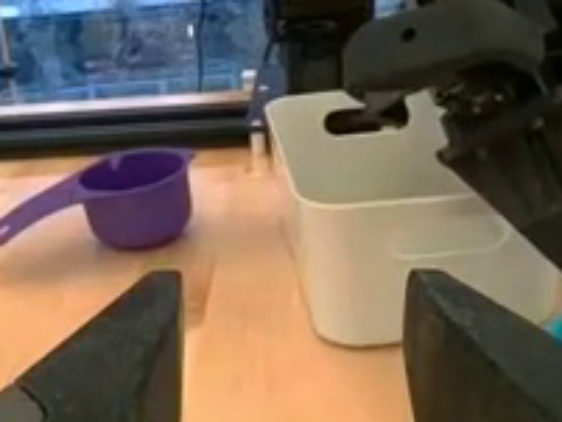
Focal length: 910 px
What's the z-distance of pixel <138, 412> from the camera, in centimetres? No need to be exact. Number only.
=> 7
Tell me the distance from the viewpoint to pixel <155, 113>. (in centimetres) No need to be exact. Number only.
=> 83
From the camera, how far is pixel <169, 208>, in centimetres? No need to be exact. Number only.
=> 59
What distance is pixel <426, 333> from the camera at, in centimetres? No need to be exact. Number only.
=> 10
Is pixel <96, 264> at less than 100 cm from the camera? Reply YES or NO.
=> YES
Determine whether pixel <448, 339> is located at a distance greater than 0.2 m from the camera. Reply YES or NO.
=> NO
